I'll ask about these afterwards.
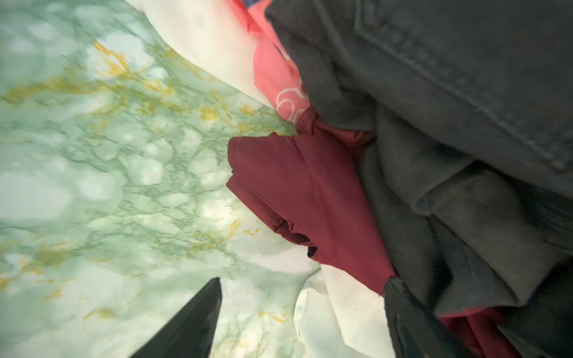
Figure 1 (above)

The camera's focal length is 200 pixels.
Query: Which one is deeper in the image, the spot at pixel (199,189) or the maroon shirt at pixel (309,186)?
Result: The spot at pixel (199,189)
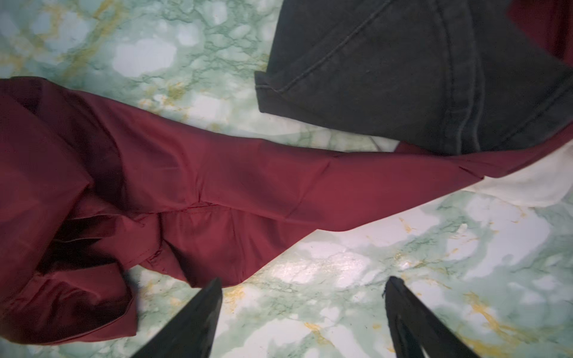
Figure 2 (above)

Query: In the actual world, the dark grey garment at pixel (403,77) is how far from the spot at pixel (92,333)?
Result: Approximately 38.5 centimeters
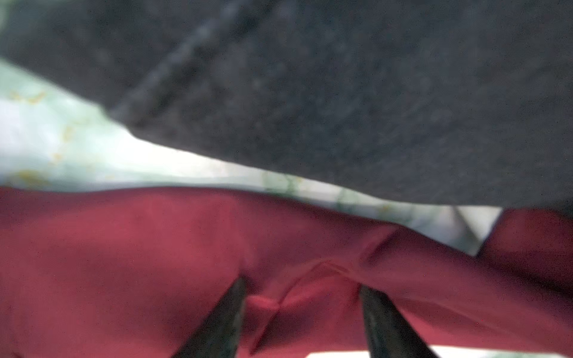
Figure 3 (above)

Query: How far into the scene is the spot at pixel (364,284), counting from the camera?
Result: Approximately 8.0 centimeters
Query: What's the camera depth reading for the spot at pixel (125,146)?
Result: Approximately 7.8 centimeters
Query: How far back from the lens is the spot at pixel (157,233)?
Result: Approximately 7.9 centimeters
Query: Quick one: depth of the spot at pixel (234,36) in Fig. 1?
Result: Approximately 19.7 centimeters
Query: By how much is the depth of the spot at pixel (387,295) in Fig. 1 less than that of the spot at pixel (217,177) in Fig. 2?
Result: 12.1 centimeters
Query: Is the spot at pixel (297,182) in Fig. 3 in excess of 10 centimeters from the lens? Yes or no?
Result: No
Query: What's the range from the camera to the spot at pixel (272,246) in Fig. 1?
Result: Approximately 19.6 centimeters
